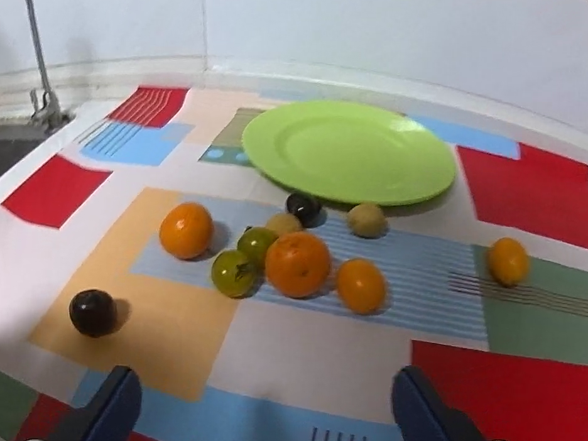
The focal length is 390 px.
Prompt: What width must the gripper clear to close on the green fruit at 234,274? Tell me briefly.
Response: The green fruit at 234,274: about 2.8 centimeters.

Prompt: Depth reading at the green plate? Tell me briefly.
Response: 38.5 centimeters, roughly.

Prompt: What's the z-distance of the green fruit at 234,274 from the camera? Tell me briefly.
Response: Roughly 23.8 centimeters.

